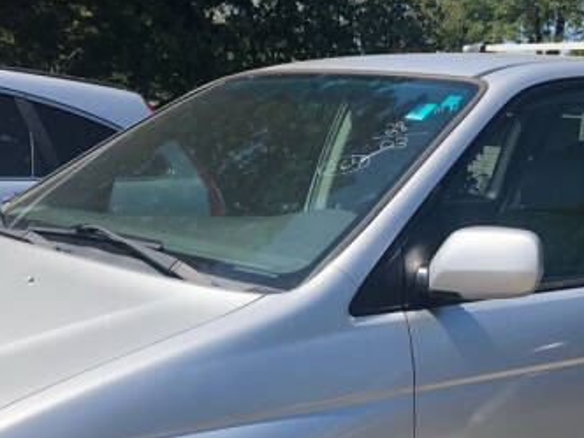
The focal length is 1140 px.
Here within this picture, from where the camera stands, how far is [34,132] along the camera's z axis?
554cm

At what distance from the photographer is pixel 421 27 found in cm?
1879

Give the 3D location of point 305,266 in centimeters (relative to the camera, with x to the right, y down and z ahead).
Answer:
(3, 11, 273)

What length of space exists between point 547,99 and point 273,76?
3.07 feet

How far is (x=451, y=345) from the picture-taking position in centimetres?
277

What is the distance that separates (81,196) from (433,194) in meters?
1.16

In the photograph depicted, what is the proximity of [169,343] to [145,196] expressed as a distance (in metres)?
0.97

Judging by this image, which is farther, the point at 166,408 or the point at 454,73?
the point at 454,73

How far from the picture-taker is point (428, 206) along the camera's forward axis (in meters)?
2.87

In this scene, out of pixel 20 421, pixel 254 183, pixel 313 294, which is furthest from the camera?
pixel 254 183

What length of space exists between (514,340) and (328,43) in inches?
552

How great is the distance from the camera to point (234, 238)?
2947 mm

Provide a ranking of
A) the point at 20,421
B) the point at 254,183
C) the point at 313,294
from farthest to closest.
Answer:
the point at 254,183
the point at 313,294
the point at 20,421

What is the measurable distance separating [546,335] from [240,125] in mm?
1162

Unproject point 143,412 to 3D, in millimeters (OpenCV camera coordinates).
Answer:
(-301, 393, 2317)

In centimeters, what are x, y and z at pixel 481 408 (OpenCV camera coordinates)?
(47, 47, 281)

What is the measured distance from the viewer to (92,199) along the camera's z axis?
345 centimetres

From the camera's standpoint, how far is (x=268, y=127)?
3.44 metres

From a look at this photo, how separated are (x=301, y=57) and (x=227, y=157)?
12.9 m

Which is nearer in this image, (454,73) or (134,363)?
(134,363)

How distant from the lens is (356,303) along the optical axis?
2674mm

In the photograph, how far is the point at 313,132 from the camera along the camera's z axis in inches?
130
